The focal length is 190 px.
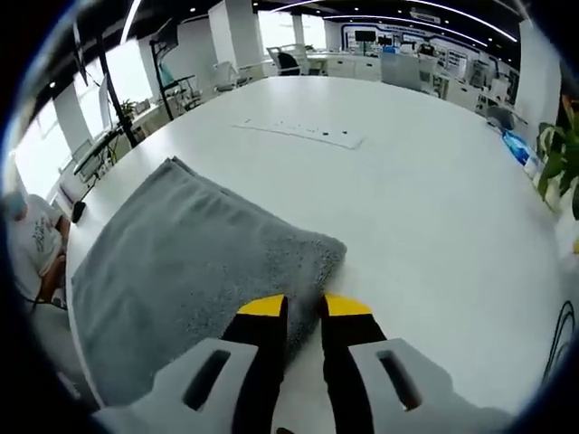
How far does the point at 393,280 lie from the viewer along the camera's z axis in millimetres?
137

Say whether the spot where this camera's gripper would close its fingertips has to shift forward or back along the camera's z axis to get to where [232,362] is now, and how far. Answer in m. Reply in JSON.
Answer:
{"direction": "back", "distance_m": 0.080}

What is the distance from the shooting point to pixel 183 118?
0.57 metres

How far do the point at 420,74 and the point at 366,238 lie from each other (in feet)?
7.46

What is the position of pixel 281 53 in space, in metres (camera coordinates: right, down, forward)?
(-0.227, -2.016, 1.840)

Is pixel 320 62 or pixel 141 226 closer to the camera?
pixel 141 226

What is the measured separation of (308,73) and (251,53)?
2.38 meters

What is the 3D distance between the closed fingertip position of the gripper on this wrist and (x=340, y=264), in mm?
36

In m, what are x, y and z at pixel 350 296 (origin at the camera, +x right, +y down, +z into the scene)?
(0.040, 0.067, 0.135)

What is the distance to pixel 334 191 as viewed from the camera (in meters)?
0.21

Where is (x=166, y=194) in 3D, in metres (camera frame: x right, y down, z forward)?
(-0.205, -0.024, 0.241)

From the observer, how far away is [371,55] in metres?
3.81

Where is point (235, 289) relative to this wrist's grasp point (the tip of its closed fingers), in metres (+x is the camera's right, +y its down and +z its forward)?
(-0.059, 0.004, 0.001)

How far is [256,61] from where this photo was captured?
10.968ft

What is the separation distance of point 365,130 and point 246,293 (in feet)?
1.03

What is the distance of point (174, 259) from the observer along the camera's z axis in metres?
0.16

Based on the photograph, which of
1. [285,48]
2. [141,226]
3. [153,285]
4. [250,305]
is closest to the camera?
[250,305]

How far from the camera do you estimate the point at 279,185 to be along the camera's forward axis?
0.751 ft

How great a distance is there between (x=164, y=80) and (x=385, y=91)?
1.87m

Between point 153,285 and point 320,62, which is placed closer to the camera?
point 153,285

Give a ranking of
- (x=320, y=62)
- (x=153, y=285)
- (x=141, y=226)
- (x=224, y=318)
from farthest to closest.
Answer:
1. (x=320, y=62)
2. (x=141, y=226)
3. (x=153, y=285)
4. (x=224, y=318)

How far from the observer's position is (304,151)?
275 mm

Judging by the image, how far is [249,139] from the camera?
0.33m

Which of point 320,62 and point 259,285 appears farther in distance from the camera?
point 320,62

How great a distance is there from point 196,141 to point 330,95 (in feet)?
1.28

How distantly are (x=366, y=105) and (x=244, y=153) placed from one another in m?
0.33

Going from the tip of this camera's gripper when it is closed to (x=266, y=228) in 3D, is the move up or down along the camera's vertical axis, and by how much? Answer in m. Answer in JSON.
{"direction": "up", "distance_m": 0.040}
